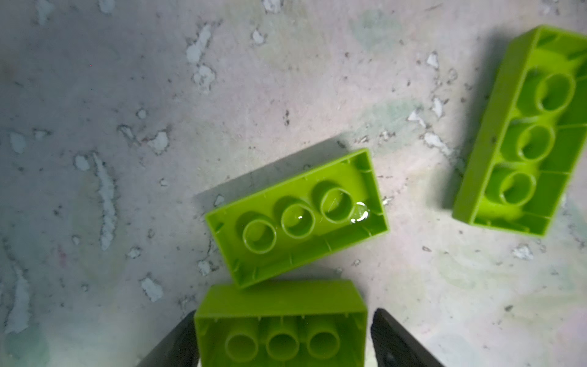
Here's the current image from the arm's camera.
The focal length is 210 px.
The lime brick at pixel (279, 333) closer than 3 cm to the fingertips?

yes

